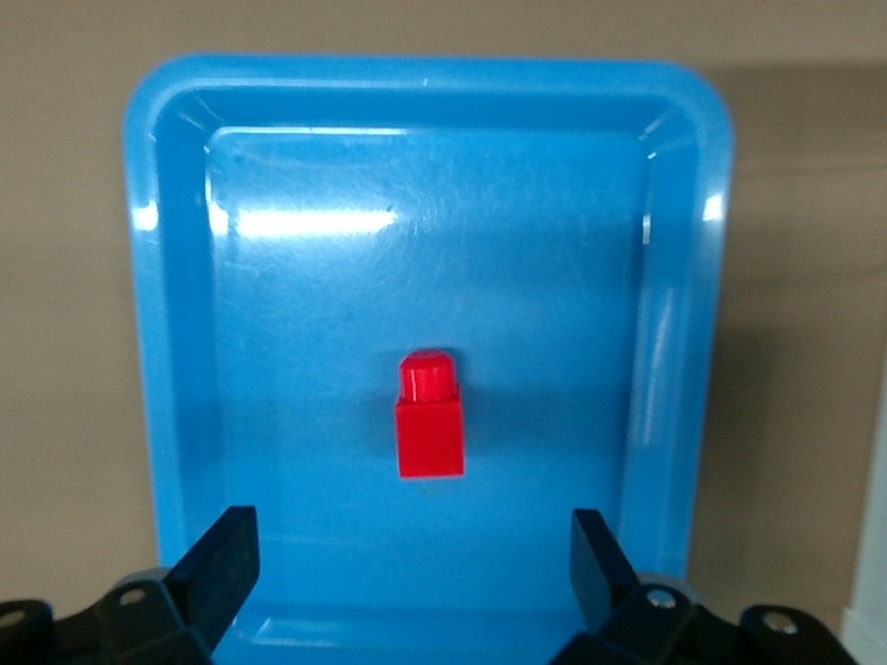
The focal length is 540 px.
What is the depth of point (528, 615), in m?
0.303
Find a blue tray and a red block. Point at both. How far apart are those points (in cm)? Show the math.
Blue tray: pixel (343, 215), depth ≈ 26.1 cm
Red block: pixel (430, 405), depth ≈ 24.8 cm
Difference in the image plane ≈ 10.0 cm
Depth difference = 26.1 - 24.8 = 1.3 cm
Straight-line distance = √(difference in the image plane² + depth difference²) = √(10.0² + 1.3²) = 10.1 cm
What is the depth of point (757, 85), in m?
0.250
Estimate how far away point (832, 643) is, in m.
0.092
